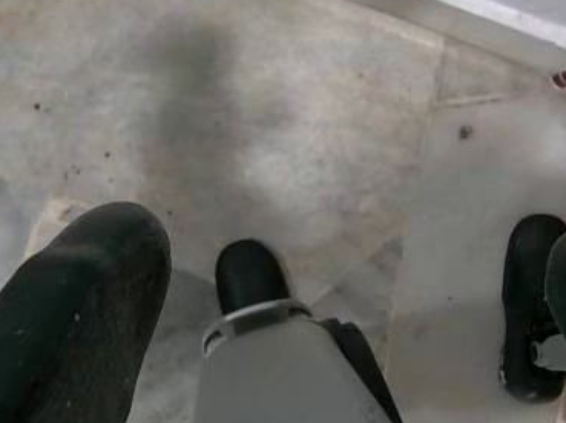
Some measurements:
Give me the range from the camera to the spot at pixel (123, 363). I need it in metres.
0.085

From where this photo was taken, how far away is the spot at pixel (108, 14) (metres)?
0.649

From this vantage point, how far off is the spot at pixel (128, 368) (metres)?
0.088

I want to know how far the grey marble floor at (20, 65) is from the camera. I need it in metres.
0.652

